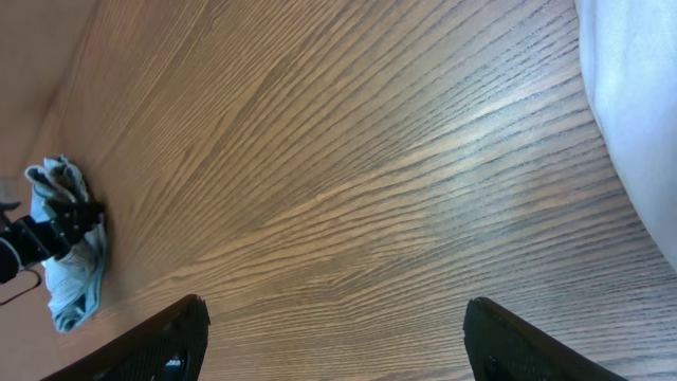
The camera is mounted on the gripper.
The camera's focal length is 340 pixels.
Question: What is the fingertip distance to the white cloth at [635, 95]? Report lengths in mm.
Answer: 168 mm

